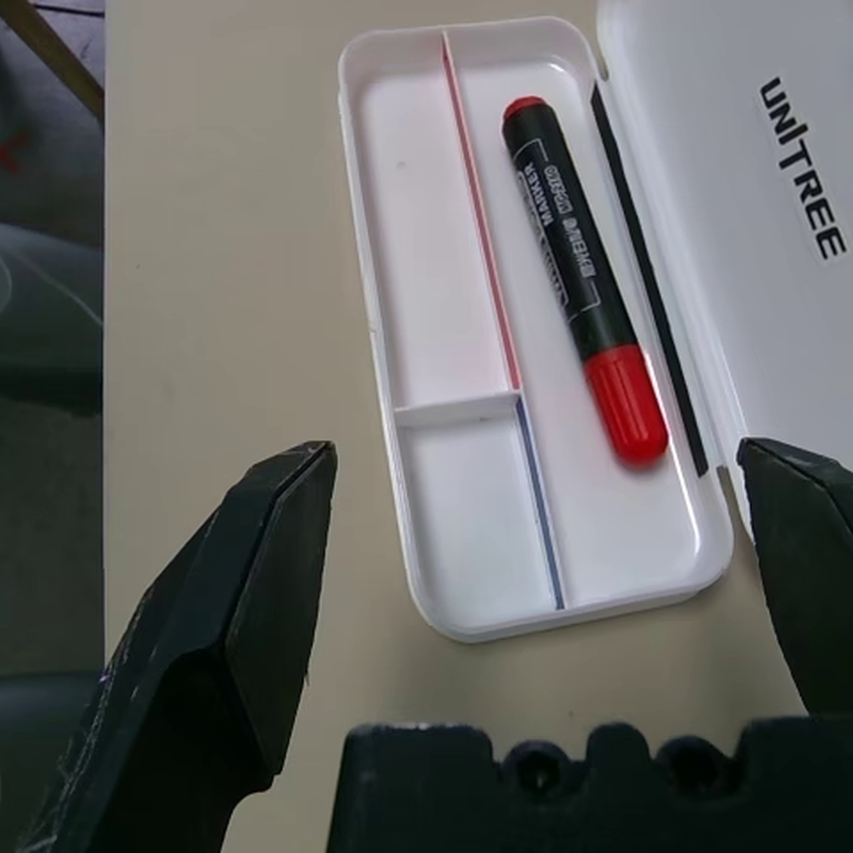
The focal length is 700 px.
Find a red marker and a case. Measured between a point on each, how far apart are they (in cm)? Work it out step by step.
Red marker: pixel (576, 262), depth ~ 20.6 cm
Case: pixel (825, 214), depth ~ 16.8 cm
Offset in the image plane ~ 5.5 cm
Depth offset = 20.6 - 16.8 = 3.8 cm
Distance = sqrt(offset in the image plane**2 + depth offset**2) = sqrt(5.5**2 + 3.8**2) = 6.7 cm
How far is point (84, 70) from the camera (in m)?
1.133
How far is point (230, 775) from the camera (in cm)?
8.4
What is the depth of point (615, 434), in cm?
19.6
